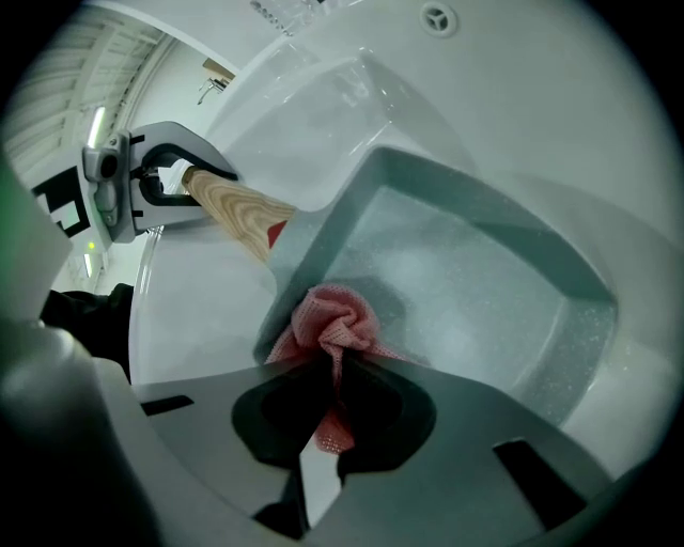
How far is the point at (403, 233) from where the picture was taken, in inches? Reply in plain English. The distance from the camera to the point at (403, 233) is 4.2 in.
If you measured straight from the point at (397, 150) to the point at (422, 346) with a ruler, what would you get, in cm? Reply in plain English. The segment joining the point at (397, 150) and the point at (422, 346) has a length of 12.9 cm.
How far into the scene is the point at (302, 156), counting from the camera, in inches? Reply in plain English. The depth of the point at (302, 156) is 6.2 in.
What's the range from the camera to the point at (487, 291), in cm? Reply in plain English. The point at (487, 291) has a depth from the camera of 8.7 cm.
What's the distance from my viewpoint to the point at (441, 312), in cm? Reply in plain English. The estimated depth of the point at (441, 312) from the camera is 9.6 cm.
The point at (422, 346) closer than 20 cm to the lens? Yes.
